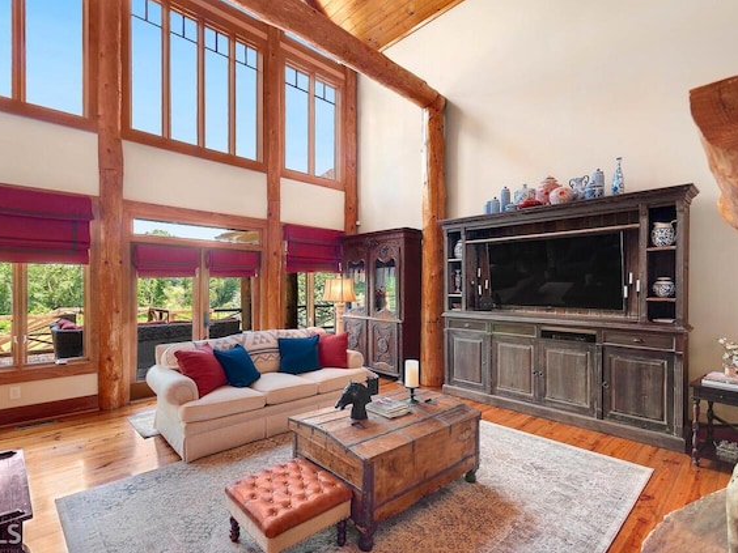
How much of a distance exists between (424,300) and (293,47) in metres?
4.45

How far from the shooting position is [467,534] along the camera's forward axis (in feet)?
7.29

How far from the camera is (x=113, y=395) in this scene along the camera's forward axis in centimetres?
424

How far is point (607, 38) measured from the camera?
4.17 m

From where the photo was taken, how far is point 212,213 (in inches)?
203

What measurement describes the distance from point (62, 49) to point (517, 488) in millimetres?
6025

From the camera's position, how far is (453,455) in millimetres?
2629

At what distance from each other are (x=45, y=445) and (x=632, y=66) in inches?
259

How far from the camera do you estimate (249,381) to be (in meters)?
3.59

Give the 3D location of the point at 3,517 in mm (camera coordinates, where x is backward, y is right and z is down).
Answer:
(-1364, -1334, 877)

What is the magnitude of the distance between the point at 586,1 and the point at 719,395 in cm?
410

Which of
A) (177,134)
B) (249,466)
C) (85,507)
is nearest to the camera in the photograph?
(85,507)

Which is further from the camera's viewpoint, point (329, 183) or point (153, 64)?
point (329, 183)

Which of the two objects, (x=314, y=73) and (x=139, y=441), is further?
(x=314, y=73)

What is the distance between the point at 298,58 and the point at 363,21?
45.5 inches

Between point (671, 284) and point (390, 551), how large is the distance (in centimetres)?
319

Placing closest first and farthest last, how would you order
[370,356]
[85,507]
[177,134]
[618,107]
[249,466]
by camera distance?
[85,507] < [249,466] < [618,107] < [177,134] < [370,356]

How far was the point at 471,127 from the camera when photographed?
528cm

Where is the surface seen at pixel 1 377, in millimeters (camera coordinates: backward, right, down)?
(-3691, -3623, 993)

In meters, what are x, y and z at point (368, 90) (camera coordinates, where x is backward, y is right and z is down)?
(-6.76, -0.02, -3.24)

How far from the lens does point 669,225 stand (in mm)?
3425

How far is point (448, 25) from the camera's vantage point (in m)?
5.53
